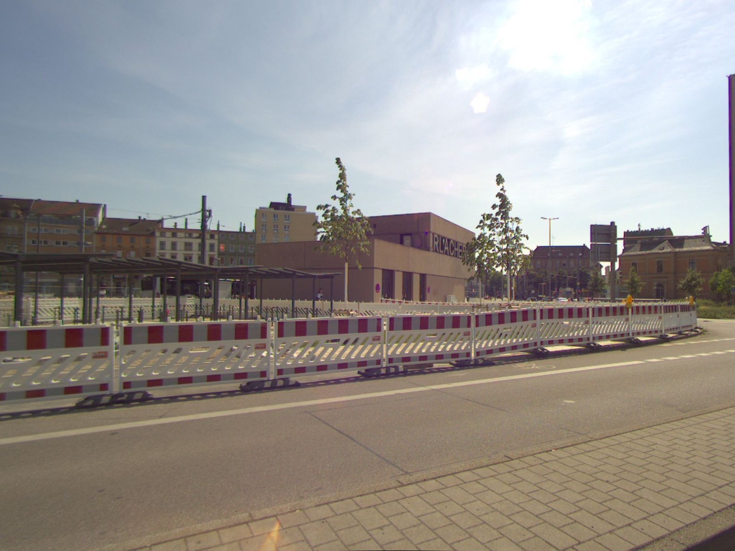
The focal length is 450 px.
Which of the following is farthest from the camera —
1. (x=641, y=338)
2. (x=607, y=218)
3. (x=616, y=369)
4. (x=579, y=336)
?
(x=607, y=218)

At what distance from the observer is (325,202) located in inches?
581

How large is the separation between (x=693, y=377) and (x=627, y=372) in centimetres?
98

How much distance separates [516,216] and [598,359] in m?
8.38

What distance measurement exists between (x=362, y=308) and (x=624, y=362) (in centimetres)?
1901

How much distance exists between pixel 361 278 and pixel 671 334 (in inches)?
649

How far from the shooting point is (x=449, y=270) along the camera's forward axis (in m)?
39.3

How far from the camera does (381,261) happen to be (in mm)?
27898

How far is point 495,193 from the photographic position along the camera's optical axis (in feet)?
55.8

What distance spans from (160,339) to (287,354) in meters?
3.71

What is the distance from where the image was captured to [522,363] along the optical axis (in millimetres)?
9019

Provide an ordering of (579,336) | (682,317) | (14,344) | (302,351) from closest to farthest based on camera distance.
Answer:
(14,344), (302,351), (579,336), (682,317)

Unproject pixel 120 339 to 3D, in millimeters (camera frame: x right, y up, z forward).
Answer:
(-3489, -863, 6670)

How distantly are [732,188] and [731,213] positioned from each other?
4.01 m

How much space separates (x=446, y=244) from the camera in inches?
1537

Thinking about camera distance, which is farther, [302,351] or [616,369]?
[302,351]

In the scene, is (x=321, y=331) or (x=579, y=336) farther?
(x=579, y=336)

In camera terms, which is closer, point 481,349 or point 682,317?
point 481,349

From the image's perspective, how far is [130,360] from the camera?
32.0 feet

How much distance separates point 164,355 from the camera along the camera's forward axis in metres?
10.4

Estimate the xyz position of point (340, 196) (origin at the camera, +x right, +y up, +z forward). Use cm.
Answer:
(-91, 255, 1532)

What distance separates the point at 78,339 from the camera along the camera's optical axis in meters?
6.44

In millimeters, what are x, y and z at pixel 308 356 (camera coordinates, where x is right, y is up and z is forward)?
(-1259, -1695, 9955)
